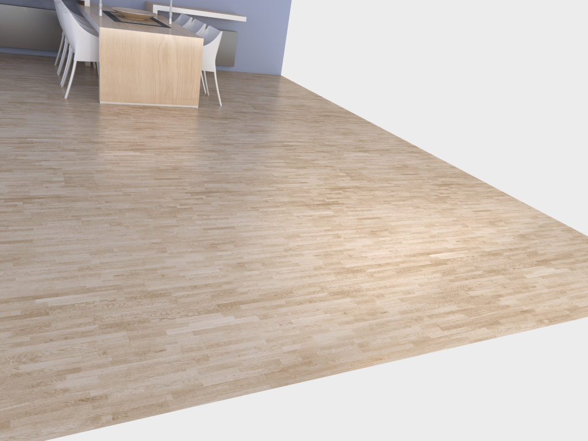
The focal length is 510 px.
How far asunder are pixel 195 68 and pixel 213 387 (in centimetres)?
416

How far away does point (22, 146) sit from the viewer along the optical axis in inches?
145

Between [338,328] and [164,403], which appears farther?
[338,328]

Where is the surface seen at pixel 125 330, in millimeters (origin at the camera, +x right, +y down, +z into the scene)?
(-681, 444, 2056)

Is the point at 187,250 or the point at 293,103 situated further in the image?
the point at 293,103

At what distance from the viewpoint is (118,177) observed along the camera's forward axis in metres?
3.45

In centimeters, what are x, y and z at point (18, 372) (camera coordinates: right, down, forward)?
(-96, 53, 177)

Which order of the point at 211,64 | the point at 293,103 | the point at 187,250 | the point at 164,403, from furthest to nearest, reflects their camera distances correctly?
the point at 293,103 → the point at 211,64 → the point at 187,250 → the point at 164,403

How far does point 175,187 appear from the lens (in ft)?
11.3

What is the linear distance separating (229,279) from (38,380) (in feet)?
3.23

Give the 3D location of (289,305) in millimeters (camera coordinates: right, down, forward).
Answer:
(-23, 401, 2395)

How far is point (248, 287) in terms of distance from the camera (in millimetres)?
2479

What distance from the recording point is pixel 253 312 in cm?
231

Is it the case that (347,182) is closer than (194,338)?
No

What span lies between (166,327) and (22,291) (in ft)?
2.12

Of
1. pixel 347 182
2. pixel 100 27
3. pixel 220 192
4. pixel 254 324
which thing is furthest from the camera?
pixel 100 27

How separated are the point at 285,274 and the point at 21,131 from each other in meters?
2.64

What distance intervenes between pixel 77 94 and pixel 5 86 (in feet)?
2.19

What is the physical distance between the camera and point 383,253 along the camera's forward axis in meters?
3.05

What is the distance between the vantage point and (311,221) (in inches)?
130

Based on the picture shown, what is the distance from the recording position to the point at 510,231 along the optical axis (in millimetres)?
3694

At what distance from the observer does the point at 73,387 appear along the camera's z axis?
1.75 metres

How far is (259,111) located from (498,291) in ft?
12.2
